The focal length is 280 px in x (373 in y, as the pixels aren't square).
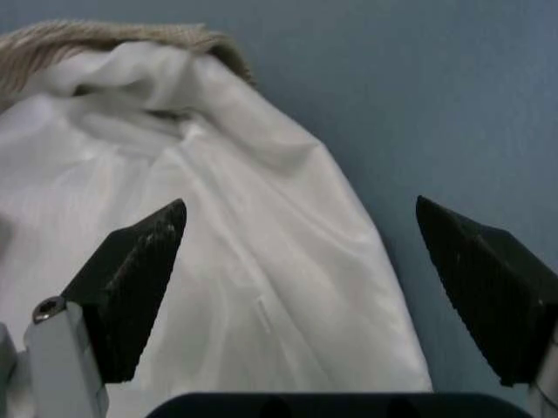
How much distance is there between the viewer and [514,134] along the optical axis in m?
0.250

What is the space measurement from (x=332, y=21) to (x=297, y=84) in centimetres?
5.7

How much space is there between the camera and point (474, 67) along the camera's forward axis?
0.248 m

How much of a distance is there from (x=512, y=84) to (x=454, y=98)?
42mm

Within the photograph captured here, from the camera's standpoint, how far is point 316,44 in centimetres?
27.8

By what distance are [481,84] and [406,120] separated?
0.214 feet

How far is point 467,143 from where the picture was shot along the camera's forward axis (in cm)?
27.2

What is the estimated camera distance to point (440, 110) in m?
0.274

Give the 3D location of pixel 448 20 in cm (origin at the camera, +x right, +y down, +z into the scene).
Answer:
(14.6, -12.2, 23.9)

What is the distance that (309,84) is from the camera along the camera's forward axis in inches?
11.77

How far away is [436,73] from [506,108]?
6.3cm

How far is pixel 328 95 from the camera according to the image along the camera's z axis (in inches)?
11.85

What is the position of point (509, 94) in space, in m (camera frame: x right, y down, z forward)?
(0.203, -0.076, 0.245)

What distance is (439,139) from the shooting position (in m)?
0.284
